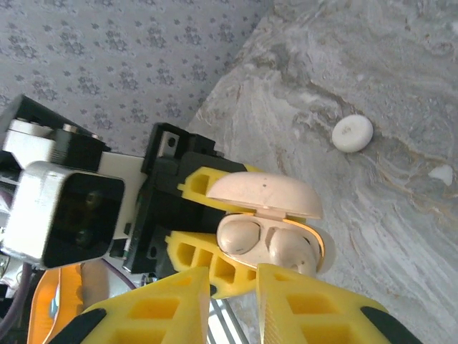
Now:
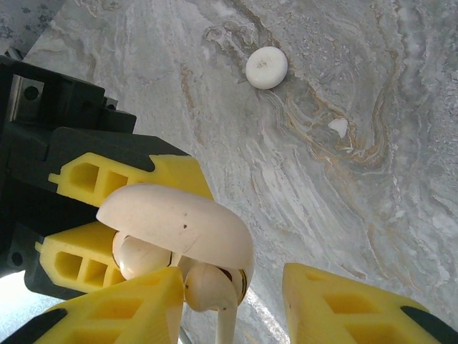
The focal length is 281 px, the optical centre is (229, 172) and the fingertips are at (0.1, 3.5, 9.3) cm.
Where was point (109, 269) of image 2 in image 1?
[214, 256]
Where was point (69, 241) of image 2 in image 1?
[188, 234]
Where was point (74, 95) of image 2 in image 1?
[196, 143]
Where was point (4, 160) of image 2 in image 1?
[154, 179]
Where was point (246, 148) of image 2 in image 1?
[341, 209]
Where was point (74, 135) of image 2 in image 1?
[194, 157]
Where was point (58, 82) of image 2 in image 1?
[187, 137]
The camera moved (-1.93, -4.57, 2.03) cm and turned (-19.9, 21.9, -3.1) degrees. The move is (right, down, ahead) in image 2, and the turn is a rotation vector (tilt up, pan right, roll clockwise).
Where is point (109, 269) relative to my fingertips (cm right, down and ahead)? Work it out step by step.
Match in image 1: (214, 256)
Lens distortion: small
Corrected for the turn = (214, 256) rotated by (19.9, -21.9, 3.1) degrees = (98, 154)
Disparity in y = 154 - 269 = -115 px
Pixels from centre = 154 - 172 = -18 px
Depth = (focal length · move down - pixels from centre · move ahead) / disparity = (281 · (-4.57) - (-18) · 2.03) / (-115) = (-1284.17 - (-36.54)) / (-115) = -1247.63 / (-115) = 10.8 cm
Right of the camera = (x - centre x) · depth / focal length = (109 - 229) · 10.8 / 281 = -4.6 cm
Down from the camera = (y - centre y) · depth / focal length = (269 - 172) · 10.8 / 281 = 3.7 cm
Offset = (right, down, depth) - fingertips = (-4.6, 3.7, 10.8) - (0.1, 3.5, 9.3) = (-4.7, 0.2, 1.5) cm
Would closing now pinch that exact spot? maybe
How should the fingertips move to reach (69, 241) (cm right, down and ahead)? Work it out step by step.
Match in image 1: (188, 234)
Lens distortion: small
Corrected for the turn = (188, 234) rotated by (19.9, -21.9, 3.1) degrees = (65, 130)
Disparity in y = 130 - 241 = -111 px
Pixels from centre = 130 - 172 = -42 px
Depth = (focal length · move down - pixels from centre · move ahead) / disparity = (281 · (-4.57) - (-42) · 2.03) / (-111) = (-1284.17 - (-85.26)) / (-111) = -1198.91 / (-111) = 10.8 cm
Right of the camera = (x - centre x) · depth / focal length = (69 - 229) · 10.8 / 281 = -6.1 cm
Down from the camera = (y - centre y) · depth / focal length = (241 - 172) · 10.8 / 281 = 2.7 cm
Offset = (right, down, depth) - fingertips = (-6.1, 2.7, 10.8) - (0.1, 3.5, 9.3) = (-6.2, -0.8, 1.5) cm
Would closing now pinch that exact spot? no
